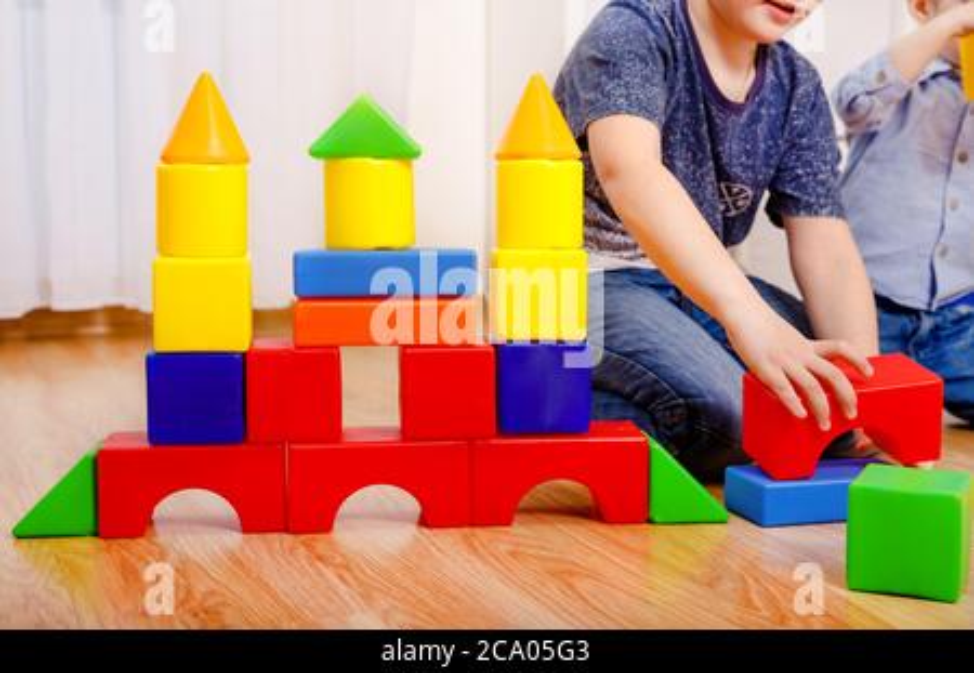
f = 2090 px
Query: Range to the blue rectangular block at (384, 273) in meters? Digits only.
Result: 1.75
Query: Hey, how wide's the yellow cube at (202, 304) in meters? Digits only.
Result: 0.08
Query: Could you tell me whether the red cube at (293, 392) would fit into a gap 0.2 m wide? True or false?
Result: True
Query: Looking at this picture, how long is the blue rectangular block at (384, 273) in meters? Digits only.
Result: 0.15
